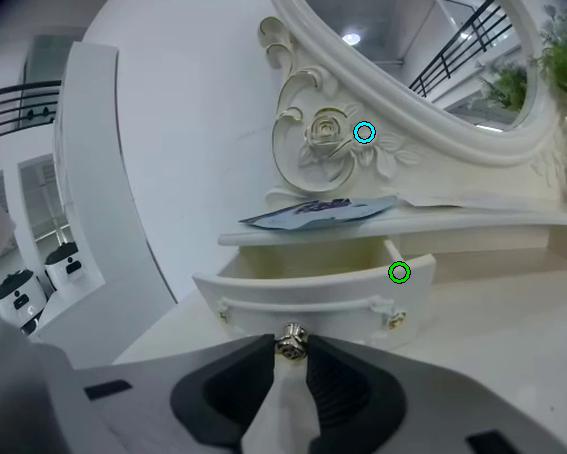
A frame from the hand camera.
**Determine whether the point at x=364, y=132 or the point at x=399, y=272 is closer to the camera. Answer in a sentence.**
I'd say the point at x=399, y=272.

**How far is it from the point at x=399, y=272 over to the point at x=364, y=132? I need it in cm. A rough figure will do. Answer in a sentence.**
I'd say 20 cm.

